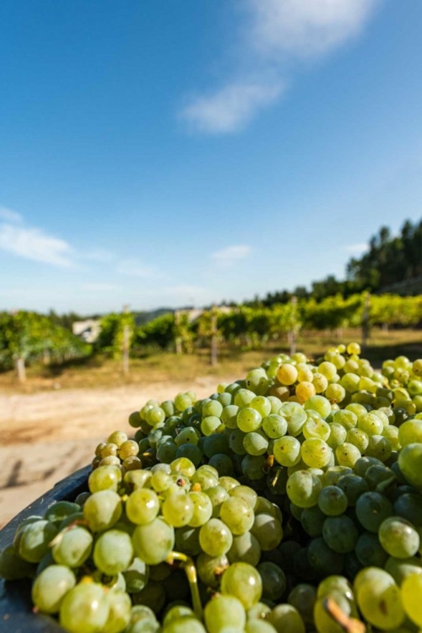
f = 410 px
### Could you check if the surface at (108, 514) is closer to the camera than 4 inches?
no

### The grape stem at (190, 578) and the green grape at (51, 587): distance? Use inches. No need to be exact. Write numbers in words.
two inches

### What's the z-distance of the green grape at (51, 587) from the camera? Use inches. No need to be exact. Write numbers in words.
five inches

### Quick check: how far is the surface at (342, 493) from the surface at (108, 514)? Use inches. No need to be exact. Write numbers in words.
three inches

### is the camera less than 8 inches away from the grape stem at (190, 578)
yes

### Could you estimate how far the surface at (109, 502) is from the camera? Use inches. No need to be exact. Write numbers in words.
five inches

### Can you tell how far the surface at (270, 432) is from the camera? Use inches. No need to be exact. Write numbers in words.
six inches

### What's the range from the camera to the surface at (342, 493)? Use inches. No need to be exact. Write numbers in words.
five inches

